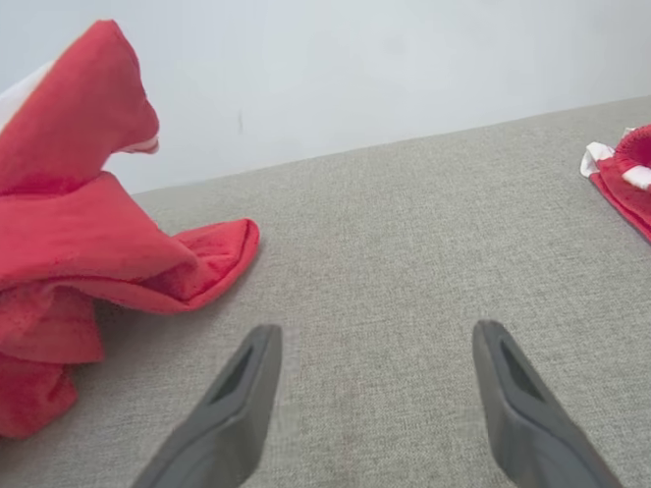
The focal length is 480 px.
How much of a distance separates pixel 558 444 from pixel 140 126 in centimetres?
20.4

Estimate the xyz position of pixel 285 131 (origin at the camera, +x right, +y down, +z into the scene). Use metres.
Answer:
(-0.044, -0.130, 0.600)

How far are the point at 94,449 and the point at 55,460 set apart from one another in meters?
0.016

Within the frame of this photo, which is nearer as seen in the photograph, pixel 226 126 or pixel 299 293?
pixel 299 293

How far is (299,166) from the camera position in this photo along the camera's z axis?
403 millimetres

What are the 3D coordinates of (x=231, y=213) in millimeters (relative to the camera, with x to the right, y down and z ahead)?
(-61, -19, 339)

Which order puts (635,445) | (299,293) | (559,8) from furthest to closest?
(559,8) → (299,293) → (635,445)

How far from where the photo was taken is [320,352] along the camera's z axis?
0.200 m

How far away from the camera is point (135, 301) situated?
0.699 ft

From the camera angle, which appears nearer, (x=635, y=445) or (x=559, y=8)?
(x=635, y=445)

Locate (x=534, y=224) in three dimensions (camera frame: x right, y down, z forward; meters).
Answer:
(0.110, -0.011, 0.244)

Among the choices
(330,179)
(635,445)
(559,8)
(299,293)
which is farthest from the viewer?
(559,8)

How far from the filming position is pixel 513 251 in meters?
0.227

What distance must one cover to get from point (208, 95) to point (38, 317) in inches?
17.91

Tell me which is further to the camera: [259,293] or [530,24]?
[530,24]

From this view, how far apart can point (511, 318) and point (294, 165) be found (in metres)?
0.259

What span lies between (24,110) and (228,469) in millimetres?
164

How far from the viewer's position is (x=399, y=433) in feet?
0.521

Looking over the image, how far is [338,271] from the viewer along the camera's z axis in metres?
0.247

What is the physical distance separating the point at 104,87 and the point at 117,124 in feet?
0.046

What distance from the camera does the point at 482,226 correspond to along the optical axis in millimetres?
253

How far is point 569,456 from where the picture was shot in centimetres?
6.6

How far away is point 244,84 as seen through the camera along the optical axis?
58.2cm
